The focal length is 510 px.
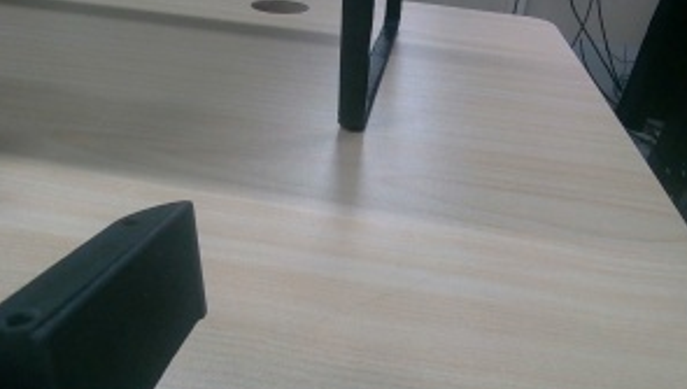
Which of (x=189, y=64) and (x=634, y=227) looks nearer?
(x=634, y=227)

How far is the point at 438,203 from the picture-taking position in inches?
7.64

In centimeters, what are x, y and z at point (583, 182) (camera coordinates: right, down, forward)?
(10.5, -0.5, 21.2)

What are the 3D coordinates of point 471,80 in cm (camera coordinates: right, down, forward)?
(8.0, -7.1, 30.6)

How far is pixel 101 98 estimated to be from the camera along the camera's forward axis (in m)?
0.26

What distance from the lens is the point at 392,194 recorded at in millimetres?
198

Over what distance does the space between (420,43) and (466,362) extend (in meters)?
0.28

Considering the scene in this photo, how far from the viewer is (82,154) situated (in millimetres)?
216

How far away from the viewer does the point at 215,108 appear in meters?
0.26

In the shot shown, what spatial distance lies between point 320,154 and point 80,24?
23.0 centimetres

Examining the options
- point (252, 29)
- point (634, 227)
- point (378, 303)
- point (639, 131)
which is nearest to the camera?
point (378, 303)

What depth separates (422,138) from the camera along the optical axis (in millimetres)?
239

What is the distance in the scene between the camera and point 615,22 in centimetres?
137.3

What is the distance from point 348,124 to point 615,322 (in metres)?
0.14

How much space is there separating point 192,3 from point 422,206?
0.30m

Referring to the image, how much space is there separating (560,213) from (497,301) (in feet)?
0.20

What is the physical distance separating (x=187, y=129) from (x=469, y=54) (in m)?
0.20

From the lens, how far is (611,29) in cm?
138.5

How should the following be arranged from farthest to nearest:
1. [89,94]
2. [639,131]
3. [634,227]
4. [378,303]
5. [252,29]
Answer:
[639,131] → [252,29] → [89,94] → [634,227] → [378,303]

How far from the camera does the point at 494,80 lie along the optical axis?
0.31 meters

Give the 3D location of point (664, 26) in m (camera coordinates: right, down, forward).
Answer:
(0.729, -0.381, 1.066)

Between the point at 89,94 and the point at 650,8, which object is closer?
the point at 89,94

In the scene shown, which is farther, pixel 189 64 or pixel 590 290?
pixel 189 64
